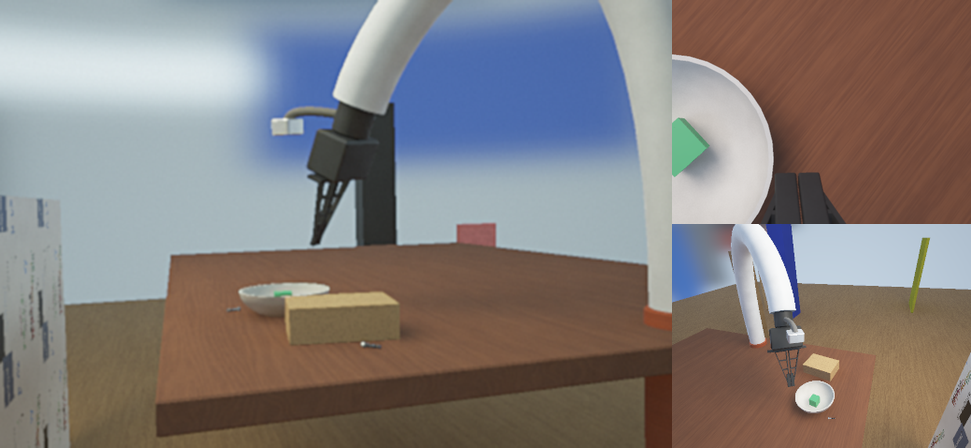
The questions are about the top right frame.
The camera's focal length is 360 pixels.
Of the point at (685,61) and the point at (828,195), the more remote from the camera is the point at (828,195).
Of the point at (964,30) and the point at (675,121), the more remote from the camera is the point at (964,30).
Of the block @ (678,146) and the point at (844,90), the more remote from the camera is the point at (844,90).
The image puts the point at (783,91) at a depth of 26.0cm.
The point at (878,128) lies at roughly 27.5cm from the camera.
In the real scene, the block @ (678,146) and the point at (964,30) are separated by 23.2cm, point to point.
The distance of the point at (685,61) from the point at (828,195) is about 13.8cm.
